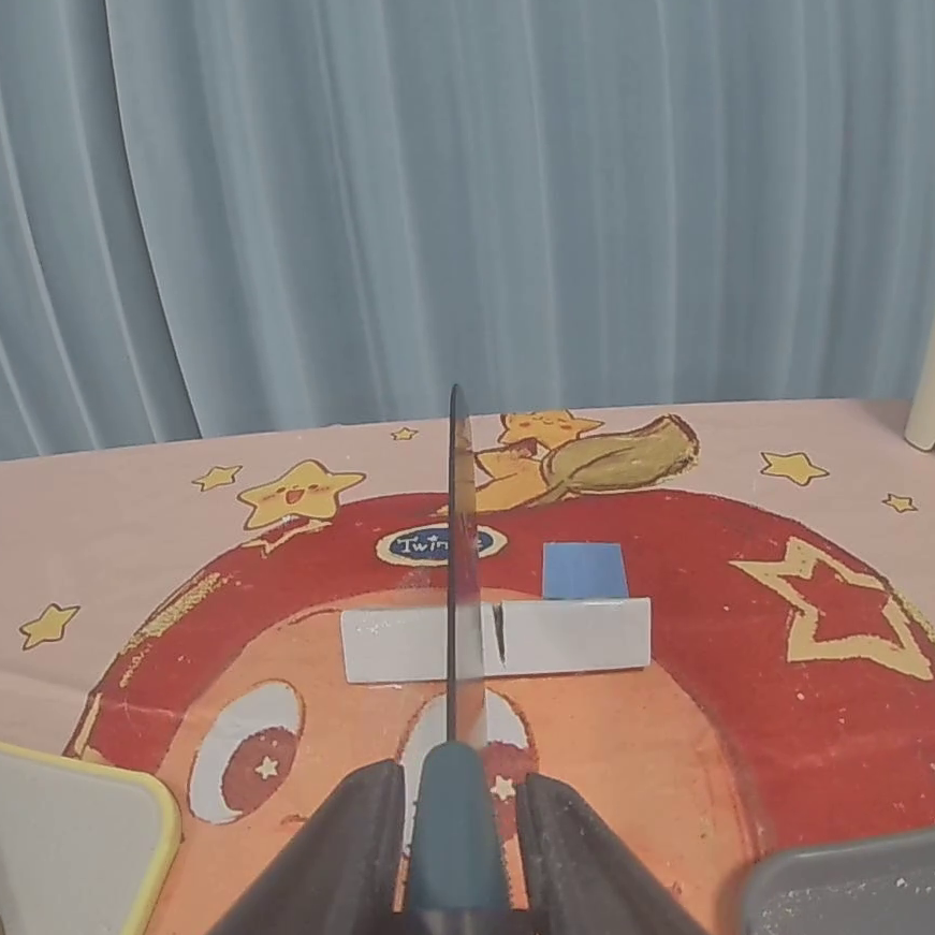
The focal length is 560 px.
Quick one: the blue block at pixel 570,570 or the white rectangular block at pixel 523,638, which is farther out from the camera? blue block
